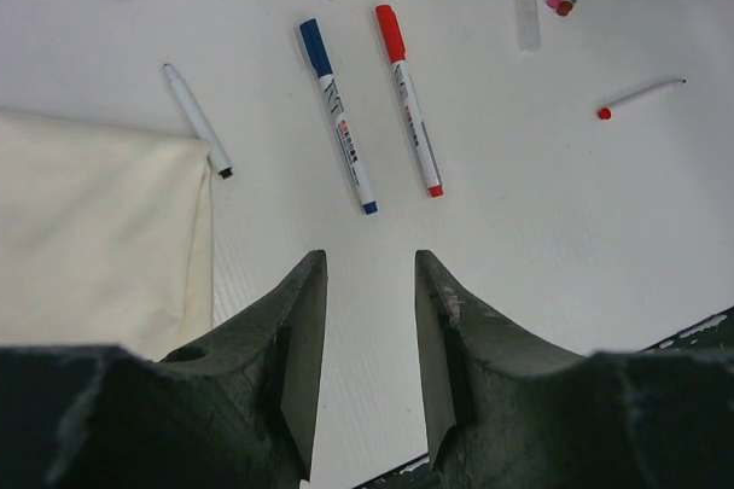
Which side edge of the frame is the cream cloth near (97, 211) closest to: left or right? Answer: left
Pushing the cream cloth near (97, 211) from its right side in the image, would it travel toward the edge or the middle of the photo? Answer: the edge
